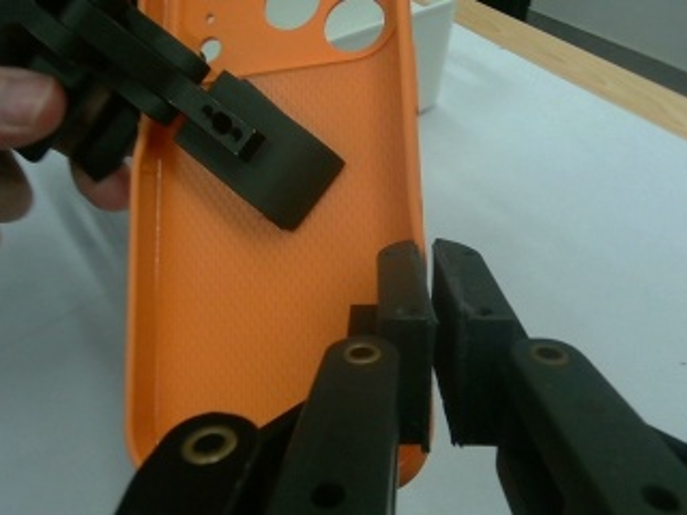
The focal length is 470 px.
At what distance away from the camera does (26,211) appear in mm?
171

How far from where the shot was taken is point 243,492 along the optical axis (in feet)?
0.16

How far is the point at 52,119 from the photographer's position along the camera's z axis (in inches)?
5.00

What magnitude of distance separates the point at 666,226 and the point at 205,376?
31.3cm

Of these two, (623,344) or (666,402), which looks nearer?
(666,402)

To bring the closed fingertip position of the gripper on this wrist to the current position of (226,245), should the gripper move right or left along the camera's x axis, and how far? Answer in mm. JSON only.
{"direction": "left", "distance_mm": 53}

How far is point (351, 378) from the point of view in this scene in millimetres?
62

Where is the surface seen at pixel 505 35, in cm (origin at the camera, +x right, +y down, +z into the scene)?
(18.5, -25.4, 51.6)

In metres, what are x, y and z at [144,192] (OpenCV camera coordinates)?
(-0.063, -0.021, 0.154)

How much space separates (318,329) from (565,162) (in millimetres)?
296

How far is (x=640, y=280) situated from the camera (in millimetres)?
276

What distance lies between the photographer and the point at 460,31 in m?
0.48

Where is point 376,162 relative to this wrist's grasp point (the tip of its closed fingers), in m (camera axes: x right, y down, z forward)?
(-0.008, -0.035, 0.026)

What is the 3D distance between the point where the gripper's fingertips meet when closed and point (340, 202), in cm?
3.9

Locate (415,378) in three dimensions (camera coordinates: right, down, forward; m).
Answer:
(0.011, 0.019, 0.072)

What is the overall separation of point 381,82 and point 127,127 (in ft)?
0.27

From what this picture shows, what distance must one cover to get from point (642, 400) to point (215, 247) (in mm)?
225

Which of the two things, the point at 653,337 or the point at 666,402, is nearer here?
the point at 666,402

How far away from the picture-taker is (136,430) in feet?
0.41

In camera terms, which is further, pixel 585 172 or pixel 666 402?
pixel 585 172

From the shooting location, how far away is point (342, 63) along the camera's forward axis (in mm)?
151

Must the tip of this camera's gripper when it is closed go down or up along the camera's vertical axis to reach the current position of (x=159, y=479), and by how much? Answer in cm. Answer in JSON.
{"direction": "down", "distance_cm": 1.7}

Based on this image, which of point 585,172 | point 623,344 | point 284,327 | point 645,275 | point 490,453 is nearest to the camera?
point 284,327

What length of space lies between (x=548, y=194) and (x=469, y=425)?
293 millimetres

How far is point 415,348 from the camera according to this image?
0.237ft

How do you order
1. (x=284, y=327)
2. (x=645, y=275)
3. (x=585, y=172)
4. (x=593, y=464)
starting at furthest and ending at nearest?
(x=585, y=172) → (x=645, y=275) → (x=284, y=327) → (x=593, y=464)

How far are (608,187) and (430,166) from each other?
13.2 centimetres
